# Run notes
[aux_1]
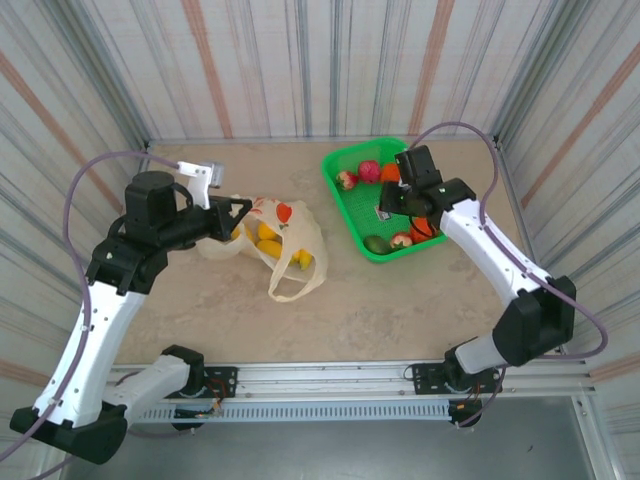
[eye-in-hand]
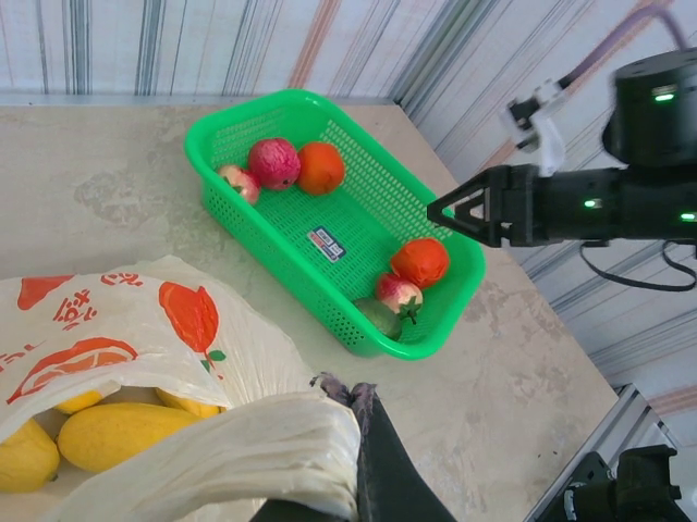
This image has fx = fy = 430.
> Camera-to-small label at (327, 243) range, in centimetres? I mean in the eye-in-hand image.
59.4
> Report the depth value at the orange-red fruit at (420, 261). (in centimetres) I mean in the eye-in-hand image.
57.1
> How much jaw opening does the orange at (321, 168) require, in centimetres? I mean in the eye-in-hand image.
6.4
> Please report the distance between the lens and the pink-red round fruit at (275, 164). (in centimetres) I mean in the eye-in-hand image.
55.1
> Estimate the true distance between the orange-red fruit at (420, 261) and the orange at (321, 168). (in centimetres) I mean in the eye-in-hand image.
18.7
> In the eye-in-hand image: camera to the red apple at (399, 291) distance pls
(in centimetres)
53.8
